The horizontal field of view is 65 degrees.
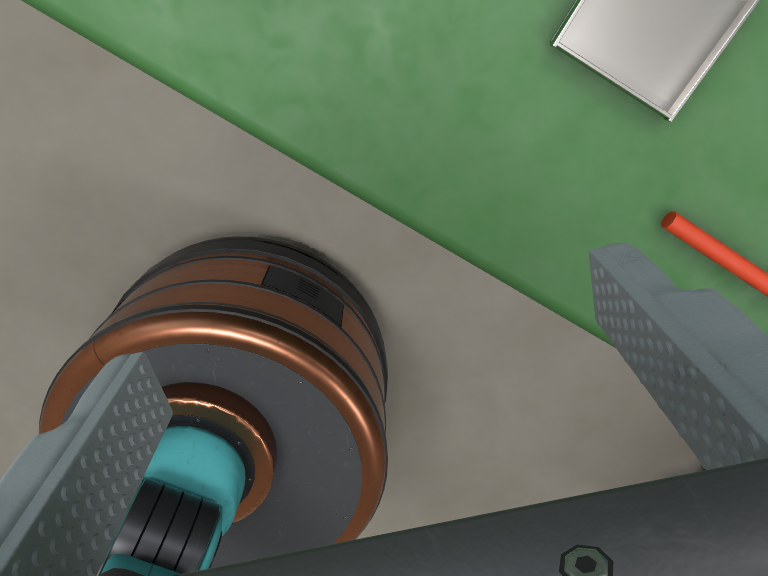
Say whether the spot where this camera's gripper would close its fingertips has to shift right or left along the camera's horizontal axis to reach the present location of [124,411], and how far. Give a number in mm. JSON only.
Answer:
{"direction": "left", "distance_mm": 55}

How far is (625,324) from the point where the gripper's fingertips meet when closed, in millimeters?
60

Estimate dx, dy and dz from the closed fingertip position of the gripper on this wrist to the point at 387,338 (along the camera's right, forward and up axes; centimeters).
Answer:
(1.2, 127.4, -10.7)

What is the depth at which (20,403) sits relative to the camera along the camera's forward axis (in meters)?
1.487

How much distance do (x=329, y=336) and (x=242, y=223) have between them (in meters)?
0.414

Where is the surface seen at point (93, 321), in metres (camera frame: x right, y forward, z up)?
(-0.670, 1.399, -0.077)

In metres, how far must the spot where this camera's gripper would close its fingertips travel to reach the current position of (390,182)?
0.345

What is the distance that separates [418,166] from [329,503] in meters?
0.755

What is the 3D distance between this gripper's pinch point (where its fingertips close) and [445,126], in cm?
34.6

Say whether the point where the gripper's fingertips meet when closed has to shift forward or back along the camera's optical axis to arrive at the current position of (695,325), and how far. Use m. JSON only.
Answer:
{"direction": "back", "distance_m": 0.047}

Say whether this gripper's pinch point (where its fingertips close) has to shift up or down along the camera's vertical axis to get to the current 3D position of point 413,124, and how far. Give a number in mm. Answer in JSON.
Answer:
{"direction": "up", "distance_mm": 137}

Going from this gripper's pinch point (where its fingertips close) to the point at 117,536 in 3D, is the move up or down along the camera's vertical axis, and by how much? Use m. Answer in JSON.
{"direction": "down", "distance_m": 0.295}

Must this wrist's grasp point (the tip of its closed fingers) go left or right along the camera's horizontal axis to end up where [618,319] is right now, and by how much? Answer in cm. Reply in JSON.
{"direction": "right", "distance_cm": 5.4}

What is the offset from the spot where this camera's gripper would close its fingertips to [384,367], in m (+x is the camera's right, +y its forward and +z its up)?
(0.005, 1.133, -0.157)

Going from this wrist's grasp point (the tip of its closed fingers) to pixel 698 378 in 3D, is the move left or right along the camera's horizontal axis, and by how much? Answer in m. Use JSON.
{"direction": "right", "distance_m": 0.054}

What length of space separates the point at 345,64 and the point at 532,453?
1333 mm

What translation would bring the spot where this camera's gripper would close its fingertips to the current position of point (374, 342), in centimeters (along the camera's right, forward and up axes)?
(-1.6, 107.5, -9.8)

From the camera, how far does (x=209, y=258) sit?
1.145 meters

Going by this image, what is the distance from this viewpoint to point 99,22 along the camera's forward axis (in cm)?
43.4

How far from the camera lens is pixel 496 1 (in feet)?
1.414
